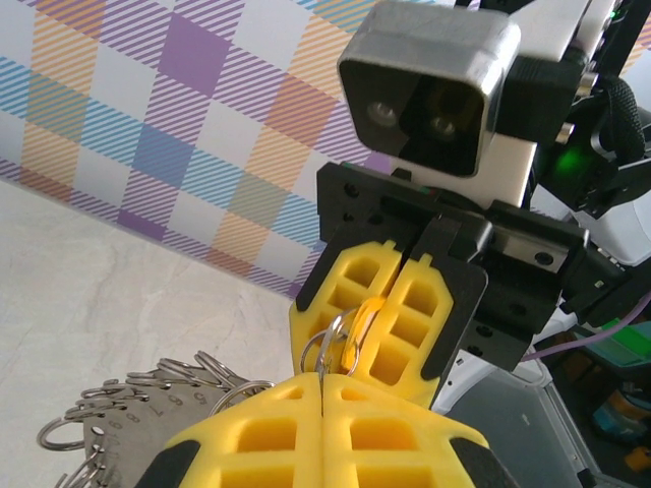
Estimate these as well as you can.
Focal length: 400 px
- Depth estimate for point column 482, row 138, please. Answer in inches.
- about 4.1 inches
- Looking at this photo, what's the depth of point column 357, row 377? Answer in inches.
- about 4.6 inches
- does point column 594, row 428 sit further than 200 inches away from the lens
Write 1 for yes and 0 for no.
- 0
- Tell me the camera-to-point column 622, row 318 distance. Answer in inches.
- about 17.7 inches
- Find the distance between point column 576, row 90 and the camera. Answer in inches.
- about 3.6 inches
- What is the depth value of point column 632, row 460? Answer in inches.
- about 84.9 inches
